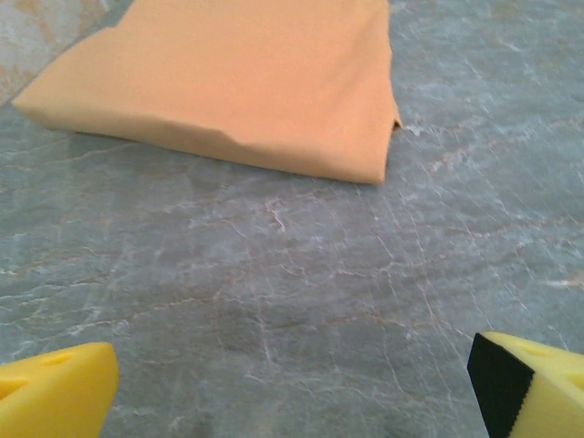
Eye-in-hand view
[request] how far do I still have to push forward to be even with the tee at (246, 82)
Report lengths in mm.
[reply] 163 mm
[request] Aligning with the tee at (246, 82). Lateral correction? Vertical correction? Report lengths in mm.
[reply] 28 mm left / 52 mm up
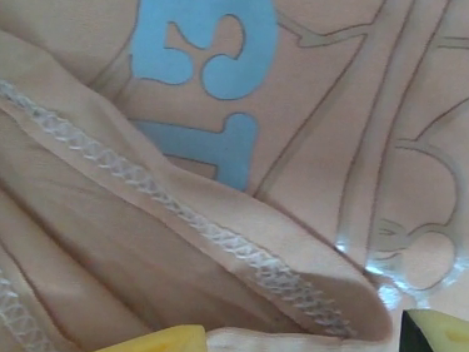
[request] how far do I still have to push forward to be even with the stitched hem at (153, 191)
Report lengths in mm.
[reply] 23 mm
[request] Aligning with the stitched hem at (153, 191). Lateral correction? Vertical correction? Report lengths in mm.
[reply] 33 mm left / 18 mm up
